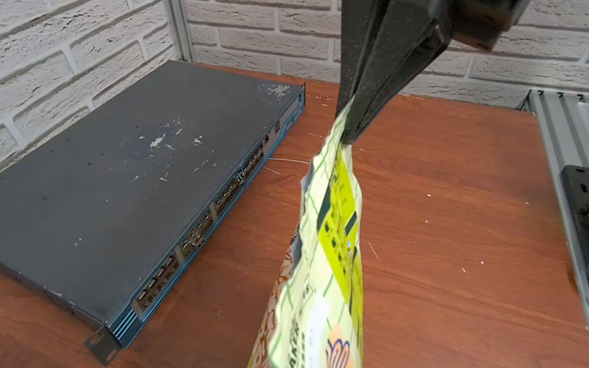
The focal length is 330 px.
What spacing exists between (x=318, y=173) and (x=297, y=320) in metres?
0.06

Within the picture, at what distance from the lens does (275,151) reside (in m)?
0.51

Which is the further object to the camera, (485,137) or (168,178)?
(485,137)

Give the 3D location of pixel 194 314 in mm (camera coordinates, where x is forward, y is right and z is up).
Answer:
(325, -102, -124)

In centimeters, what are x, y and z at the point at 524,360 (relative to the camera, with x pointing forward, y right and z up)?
(29.8, 20.2, -14.7)

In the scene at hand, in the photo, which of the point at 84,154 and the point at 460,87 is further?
the point at 460,87

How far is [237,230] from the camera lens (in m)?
0.40

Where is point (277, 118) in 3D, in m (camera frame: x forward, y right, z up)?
(0.492, -0.027, 0.088)

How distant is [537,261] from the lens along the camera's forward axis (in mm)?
372

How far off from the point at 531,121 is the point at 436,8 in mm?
505

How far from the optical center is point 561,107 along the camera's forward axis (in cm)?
59.0

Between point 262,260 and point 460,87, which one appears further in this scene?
point 460,87

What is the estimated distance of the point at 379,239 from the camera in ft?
1.29

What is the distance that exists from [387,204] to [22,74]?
544 millimetres

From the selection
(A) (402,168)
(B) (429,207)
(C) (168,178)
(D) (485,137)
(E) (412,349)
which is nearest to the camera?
(E) (412,349)

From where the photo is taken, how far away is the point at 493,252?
38.1cm

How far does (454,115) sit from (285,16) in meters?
0.37

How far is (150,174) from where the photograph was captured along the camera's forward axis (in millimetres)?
409

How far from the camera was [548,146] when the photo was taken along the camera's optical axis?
20.36 inches

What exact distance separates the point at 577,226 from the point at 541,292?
0.11 metres

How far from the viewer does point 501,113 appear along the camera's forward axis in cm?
58.4

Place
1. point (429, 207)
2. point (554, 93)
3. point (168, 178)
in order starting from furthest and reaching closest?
point (554, 93)
point (429, 207)
point (168, 178)

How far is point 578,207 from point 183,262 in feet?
1.55
